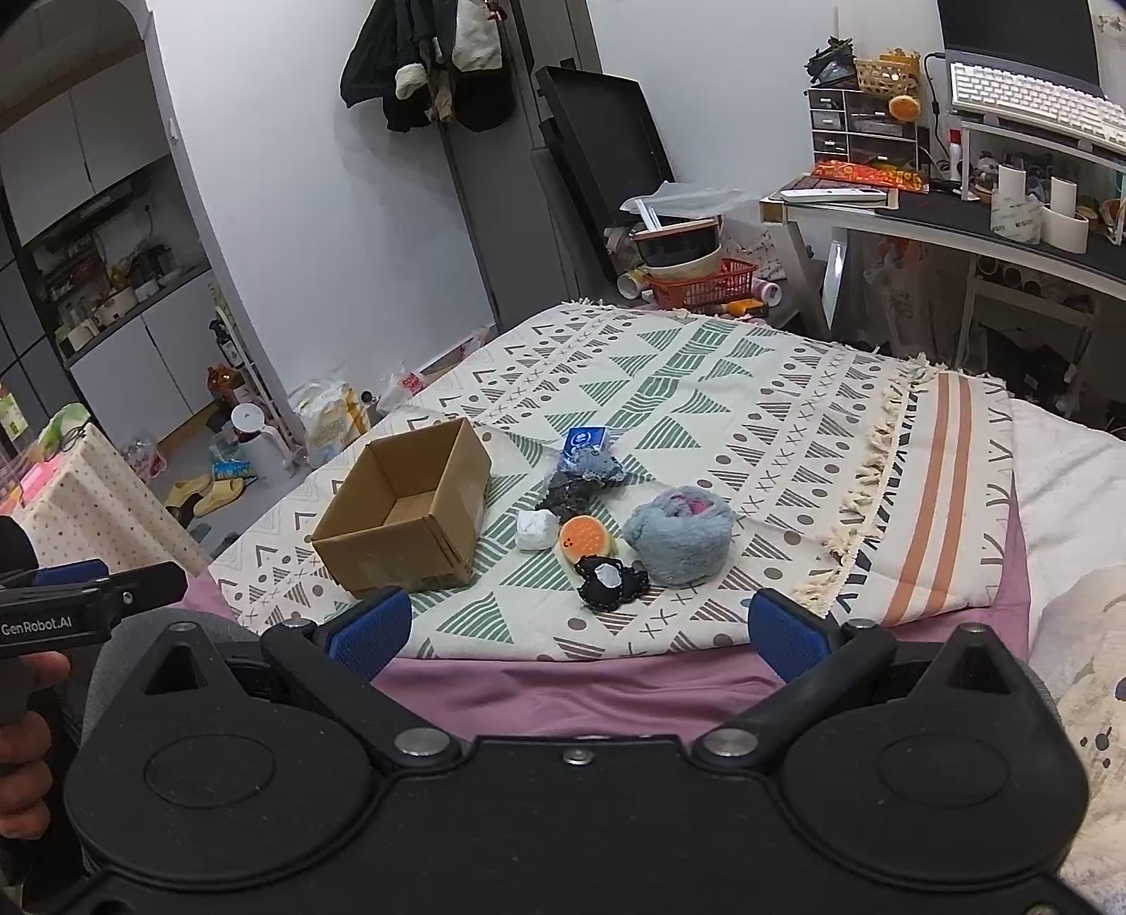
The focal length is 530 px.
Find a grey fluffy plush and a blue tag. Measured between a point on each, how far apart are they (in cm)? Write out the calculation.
Grey fluffy plush: pixel (682, 547), depth ~ 44.8 cm
Blue tag: pixel (584, 436), depth ~ 62.8 cm
Gap in the image plane ~ 13.4 cm
Depth gap = 62.8 - 44.8 = 18.0 cm
Distance = sqrt(gap in the image plane**2 + depth gap**2) = sqrt(13.4**2 + 18.0**2) = 22.4 cm
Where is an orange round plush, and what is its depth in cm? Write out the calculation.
Position in the image: (584, 535)
Edge pixels: (559, 543), (608, 532)
Span in the image = sqrt((608 - 559)**2 + (543 - 532)**2) = 50 px
Physical span ~ 5.0 cm
Depth = focal length * physical span / span in the image = 530 * 5.0 / 50 = 53.0 cm
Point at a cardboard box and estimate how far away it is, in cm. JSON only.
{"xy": [393, 487], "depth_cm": 69.7}
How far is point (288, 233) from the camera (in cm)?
136.7
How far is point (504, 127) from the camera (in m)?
1.465
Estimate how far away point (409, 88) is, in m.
1.188
